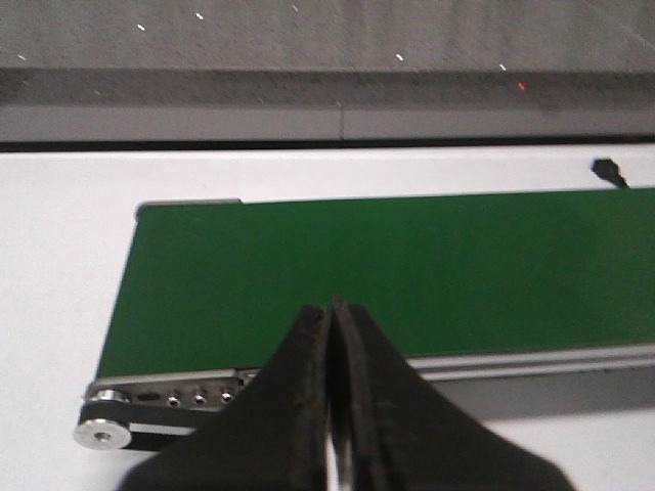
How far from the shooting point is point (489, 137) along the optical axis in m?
0.608

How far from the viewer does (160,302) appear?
319 mm

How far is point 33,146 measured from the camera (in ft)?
1.857

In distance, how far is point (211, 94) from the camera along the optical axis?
0.535 m

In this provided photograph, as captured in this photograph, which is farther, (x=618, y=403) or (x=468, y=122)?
(x=468, y=122)

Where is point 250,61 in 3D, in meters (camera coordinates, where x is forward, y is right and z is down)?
(0.535, -0.082, -0.172)

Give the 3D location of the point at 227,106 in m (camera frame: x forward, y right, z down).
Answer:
(0.548, -0.109, -0.128)

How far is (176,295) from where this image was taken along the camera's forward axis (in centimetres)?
32.4

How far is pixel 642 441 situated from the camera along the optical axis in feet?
1.117

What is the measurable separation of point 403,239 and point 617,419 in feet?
0.624

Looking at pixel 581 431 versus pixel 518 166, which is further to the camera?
pixel 518 166

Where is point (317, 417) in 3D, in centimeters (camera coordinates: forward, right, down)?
(6.9, -0.1, 2.6)

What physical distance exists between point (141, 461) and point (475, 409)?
0.222 meters

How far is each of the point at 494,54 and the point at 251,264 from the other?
39.8 cm

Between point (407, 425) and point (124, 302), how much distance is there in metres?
0.287

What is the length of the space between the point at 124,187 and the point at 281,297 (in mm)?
277

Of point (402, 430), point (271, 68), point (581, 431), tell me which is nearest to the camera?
point (402, 430)

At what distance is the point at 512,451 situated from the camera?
0.198 ft

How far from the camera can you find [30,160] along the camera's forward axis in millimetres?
550

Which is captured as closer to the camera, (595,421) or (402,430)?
(402,430)

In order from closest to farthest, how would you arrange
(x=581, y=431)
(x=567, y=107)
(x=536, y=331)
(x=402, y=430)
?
1. (x=402, y=430)
2. (x=536, y=331)
3. (x=581, y=431)
4. (x=567, y=107)

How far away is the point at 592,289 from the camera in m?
0.344

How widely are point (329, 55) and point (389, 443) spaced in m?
0.534
